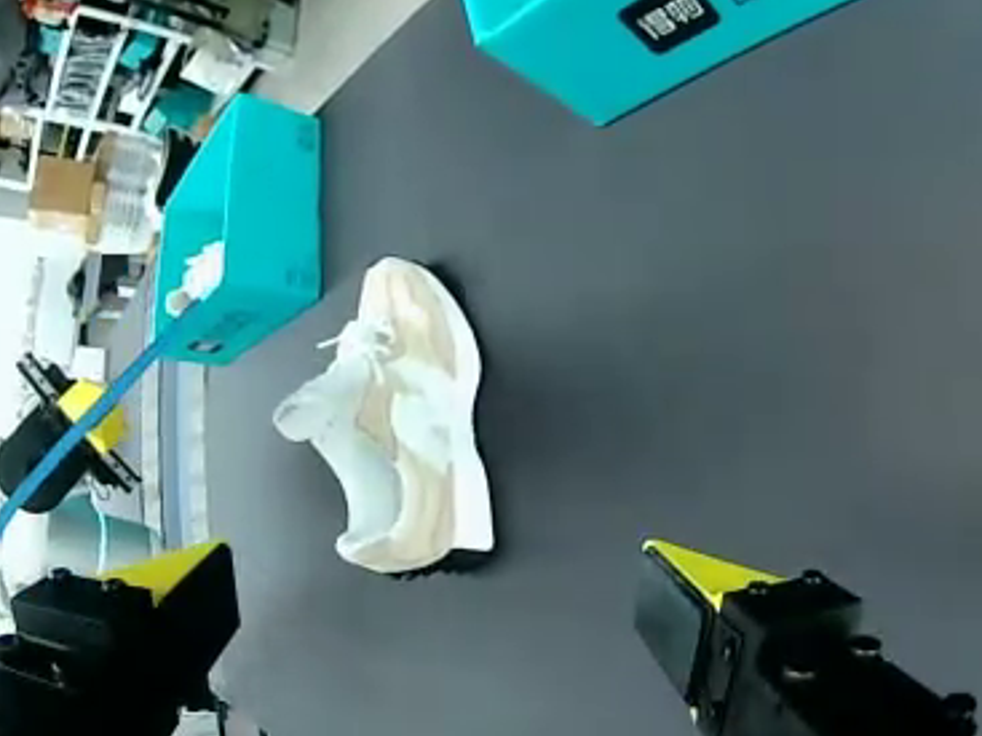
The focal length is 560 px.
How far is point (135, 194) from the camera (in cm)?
266.0
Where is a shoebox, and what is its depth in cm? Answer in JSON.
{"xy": [250, 183], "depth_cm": 68.1}
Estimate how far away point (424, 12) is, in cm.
62.9
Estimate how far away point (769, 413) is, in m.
0.298
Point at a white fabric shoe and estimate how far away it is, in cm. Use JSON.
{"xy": [386, 416], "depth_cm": 42.9}
